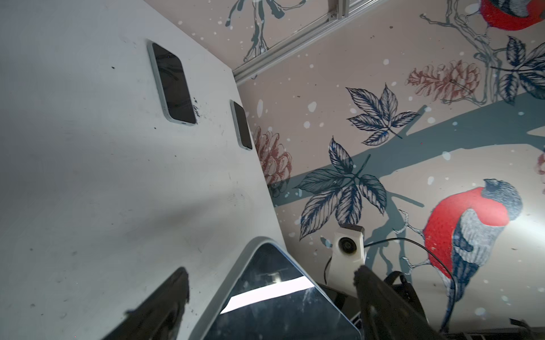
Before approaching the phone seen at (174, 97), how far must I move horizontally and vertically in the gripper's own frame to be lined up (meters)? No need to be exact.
Left by 0.18 m, up by 0.03 m.

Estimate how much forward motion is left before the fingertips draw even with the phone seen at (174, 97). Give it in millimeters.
331 mm.

